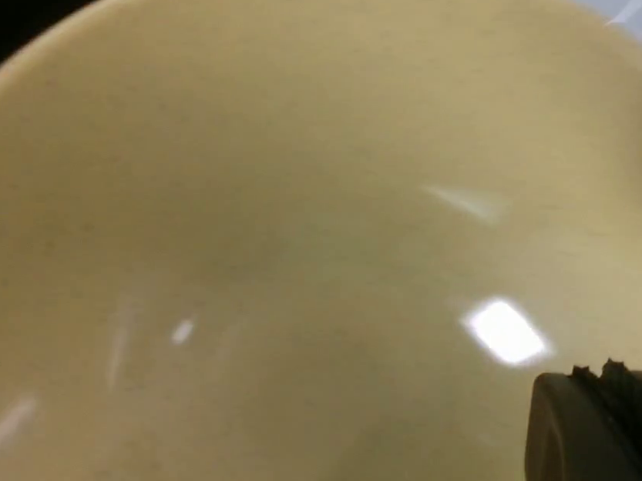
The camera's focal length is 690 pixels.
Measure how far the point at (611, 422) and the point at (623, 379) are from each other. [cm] 1.5 cm
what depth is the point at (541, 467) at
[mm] 115 mm
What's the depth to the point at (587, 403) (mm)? 103 mm
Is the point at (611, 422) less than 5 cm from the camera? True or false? false
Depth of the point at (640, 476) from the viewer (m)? 0.086 m
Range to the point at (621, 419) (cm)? 9.9 cm
